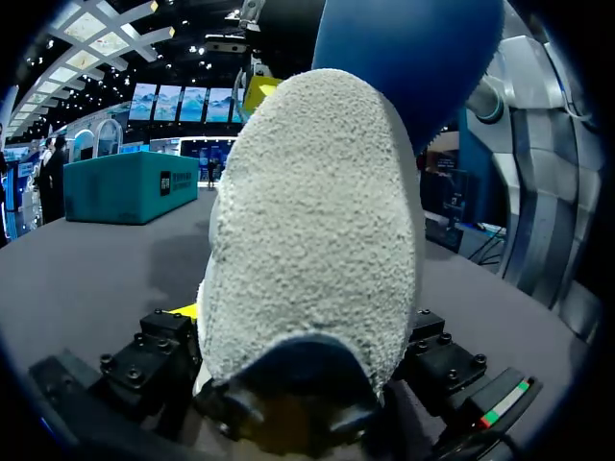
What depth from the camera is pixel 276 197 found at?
4.8 centimetres

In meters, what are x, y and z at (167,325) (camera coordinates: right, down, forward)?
(-0.052, 0.037, 0.060)

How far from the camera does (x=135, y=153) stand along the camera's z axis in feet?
0.844

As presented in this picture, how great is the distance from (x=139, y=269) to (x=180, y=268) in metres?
0.049

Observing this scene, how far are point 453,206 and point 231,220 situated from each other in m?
2.537

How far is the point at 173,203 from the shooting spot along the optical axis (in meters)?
0.438

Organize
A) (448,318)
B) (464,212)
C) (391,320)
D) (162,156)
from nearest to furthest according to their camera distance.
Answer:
(391,320), (448,318), (162,156), (464,212)

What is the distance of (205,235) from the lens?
29.6 centimetres

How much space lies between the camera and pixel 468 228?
0.863 m

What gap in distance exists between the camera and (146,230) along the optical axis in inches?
10.93

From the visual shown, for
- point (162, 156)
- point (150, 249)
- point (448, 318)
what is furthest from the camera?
point (162, 156)

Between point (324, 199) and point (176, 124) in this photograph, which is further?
point (176, 124)

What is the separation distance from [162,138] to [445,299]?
6.397 metres

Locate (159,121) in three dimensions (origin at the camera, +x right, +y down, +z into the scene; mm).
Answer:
(-4072, -3114, 4153)

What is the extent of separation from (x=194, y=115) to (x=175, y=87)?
4.189 feet

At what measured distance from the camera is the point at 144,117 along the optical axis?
3.955 metres

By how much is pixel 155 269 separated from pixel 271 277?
19.9cm

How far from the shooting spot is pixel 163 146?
440.2cm

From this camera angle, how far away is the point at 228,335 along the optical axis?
45 millimetres

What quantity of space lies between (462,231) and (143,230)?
1.377 m

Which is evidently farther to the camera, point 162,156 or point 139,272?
point 162,156

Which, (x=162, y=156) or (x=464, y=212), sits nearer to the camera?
(x=162, y=156)

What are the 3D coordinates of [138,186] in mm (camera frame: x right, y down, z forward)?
(-297, -79, 279)
